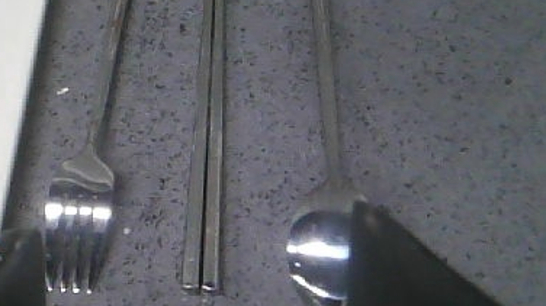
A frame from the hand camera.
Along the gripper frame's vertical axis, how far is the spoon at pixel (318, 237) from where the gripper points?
It's 8.0 centimetres down in the gripper's frame.
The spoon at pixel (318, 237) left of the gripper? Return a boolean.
False
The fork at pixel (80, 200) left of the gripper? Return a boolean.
True
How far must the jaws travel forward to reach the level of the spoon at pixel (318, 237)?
About 13.7 centimetres, forward only.
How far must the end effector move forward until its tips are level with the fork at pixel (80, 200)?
About 14.7 centimetres along the axis.
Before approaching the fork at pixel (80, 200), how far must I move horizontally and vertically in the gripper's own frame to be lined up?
Shift 4.6 centimetres left and 7.1 centimetres down.
